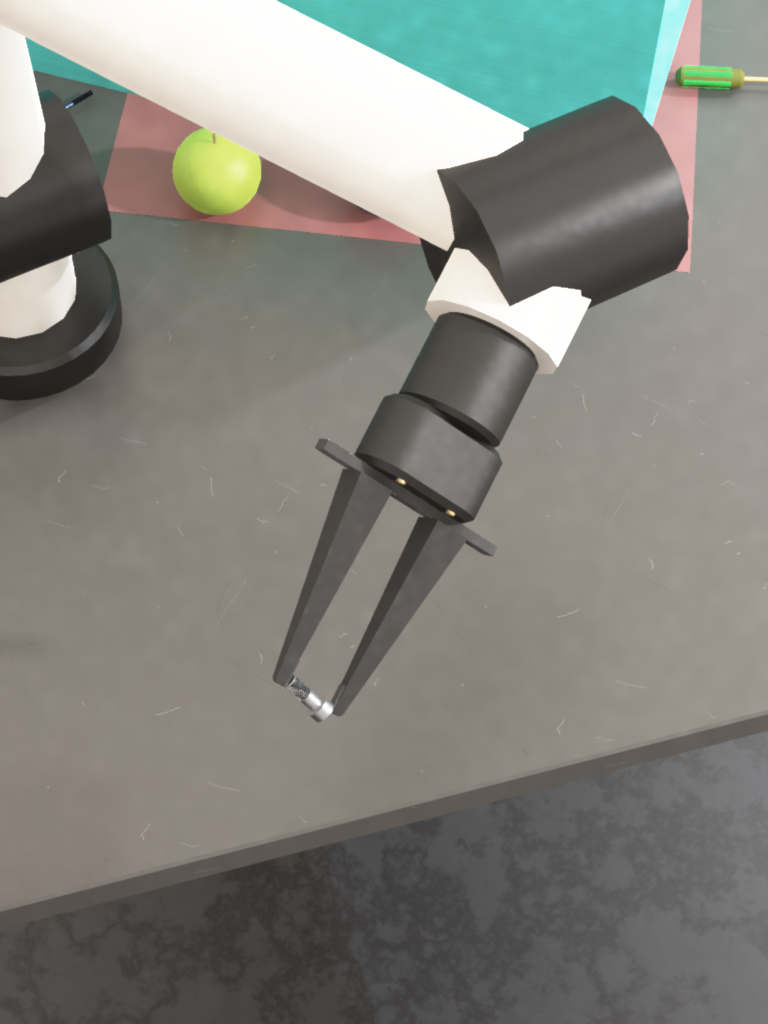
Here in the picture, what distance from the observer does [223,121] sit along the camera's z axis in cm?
100.3

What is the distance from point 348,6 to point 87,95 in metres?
0.230

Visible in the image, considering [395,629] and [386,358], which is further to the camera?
[386,358]

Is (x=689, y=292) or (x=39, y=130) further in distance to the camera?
(x=689, y=292)

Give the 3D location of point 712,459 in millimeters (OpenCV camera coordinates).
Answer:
(211, -34, 1250)

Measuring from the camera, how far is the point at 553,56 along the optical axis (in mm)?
1257

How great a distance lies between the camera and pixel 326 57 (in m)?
0.989

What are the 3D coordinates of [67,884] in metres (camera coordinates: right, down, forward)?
(-0.177, 0.209, 1.089)

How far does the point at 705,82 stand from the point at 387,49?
0.260 metres

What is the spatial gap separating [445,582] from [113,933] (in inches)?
28.76

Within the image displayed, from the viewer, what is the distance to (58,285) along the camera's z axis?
122.9cm

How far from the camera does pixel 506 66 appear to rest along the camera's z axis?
1.277 metres

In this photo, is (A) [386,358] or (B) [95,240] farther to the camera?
(A) [386,358]

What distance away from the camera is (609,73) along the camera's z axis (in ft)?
4.118

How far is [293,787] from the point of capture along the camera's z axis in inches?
44.22

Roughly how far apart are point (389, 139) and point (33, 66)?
0.522 metres

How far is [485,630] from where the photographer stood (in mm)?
1181
